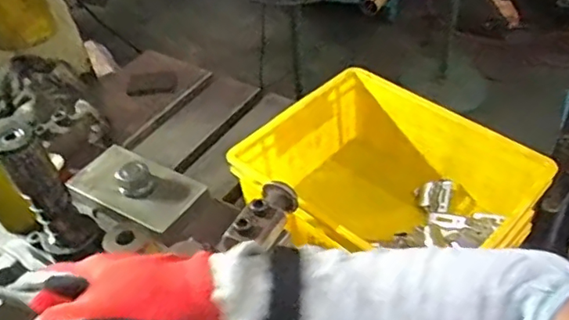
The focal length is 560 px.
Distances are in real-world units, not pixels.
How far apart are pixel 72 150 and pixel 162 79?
15.92 inches

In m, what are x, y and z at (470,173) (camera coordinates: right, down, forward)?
(0.264, 0.019, 0.769)

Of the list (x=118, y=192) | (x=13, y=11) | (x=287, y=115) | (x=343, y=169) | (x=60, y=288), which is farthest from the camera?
(x=343, y=169)

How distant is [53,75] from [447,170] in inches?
25.42

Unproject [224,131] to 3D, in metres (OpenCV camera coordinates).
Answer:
(-0.105, -0.049, 1.010)

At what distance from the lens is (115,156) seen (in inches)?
28.12

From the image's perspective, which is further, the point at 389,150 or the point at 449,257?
the point at 389,150

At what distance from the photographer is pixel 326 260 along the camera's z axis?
1.166ft

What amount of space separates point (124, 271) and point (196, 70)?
0.792 metres

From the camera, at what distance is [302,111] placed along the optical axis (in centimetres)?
79.0

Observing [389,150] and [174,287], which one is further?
[389,150]

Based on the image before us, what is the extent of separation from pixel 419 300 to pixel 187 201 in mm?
366

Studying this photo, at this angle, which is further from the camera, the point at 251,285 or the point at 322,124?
the point at 322,124

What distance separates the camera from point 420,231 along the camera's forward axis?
0.729 metres

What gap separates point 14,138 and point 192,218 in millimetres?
199

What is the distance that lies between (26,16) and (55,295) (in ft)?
0.573

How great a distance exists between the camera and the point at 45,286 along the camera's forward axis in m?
0.381

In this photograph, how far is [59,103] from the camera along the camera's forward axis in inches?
36.60

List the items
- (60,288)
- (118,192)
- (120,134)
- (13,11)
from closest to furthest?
1. (13,11)
2. (60,288)
3. (118,192)
4. (120,134)

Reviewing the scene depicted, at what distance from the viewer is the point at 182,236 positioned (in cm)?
61.8

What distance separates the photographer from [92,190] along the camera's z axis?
657mm

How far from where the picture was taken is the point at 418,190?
81.3 cm

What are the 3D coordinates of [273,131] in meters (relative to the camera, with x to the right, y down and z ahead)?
(-0.013, -0.038, 0.772)
